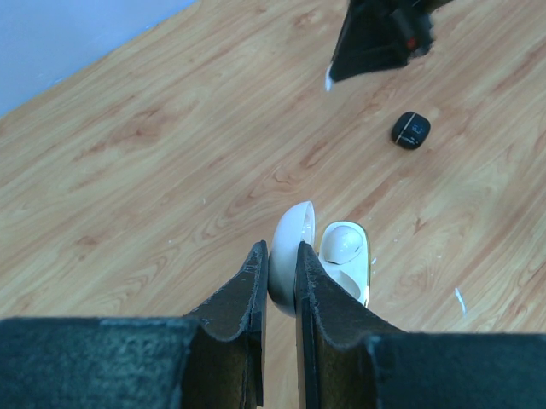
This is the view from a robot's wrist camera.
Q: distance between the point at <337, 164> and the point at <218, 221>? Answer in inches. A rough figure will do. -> ~7 inches
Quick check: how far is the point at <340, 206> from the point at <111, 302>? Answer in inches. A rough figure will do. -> ~11 inches
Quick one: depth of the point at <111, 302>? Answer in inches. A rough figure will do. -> ~16 inches
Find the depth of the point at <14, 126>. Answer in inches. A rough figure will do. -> ~20 inches
